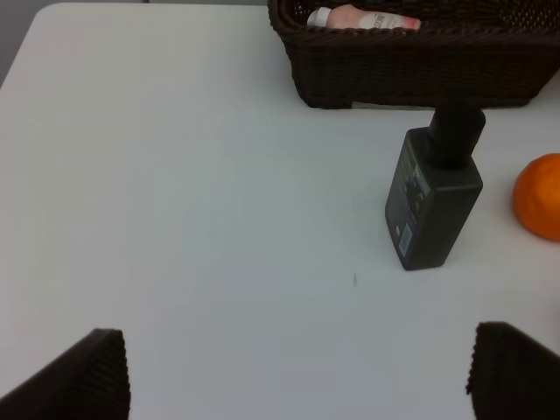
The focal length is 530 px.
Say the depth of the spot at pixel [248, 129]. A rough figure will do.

54 centimetres

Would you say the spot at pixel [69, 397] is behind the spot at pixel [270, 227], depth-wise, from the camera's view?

Nope

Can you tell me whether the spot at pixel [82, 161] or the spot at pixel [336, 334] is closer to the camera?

The spot at pixel [336, 334]

